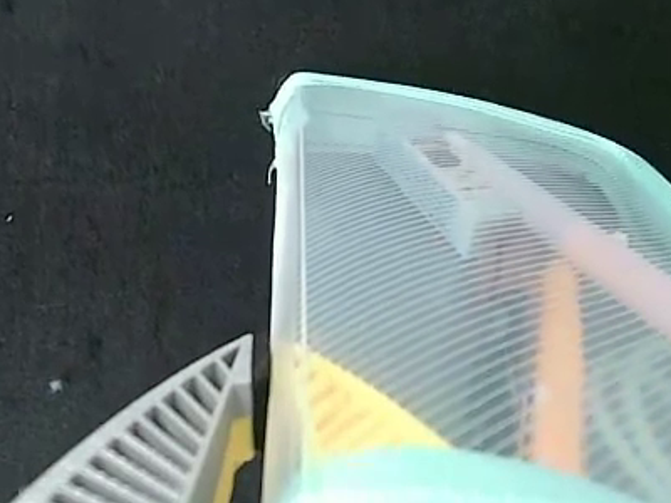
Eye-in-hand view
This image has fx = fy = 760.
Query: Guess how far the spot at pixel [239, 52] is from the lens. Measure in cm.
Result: It's roughly 19.3 centimeters from the lens.
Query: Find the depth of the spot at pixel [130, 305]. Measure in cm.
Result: Looks like 20.3 centimeters.
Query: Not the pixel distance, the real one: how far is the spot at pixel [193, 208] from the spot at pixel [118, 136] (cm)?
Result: It's about 2.7 centimeters.
